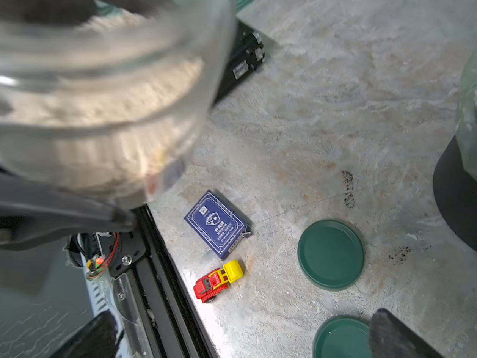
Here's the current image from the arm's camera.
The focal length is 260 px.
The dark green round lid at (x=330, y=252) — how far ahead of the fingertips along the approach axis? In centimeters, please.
19.5
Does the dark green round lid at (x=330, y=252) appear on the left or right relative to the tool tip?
right
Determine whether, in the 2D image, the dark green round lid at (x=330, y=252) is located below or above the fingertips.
above
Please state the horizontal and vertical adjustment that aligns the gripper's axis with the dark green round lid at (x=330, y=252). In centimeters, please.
11.9 to the right, 14.1 down
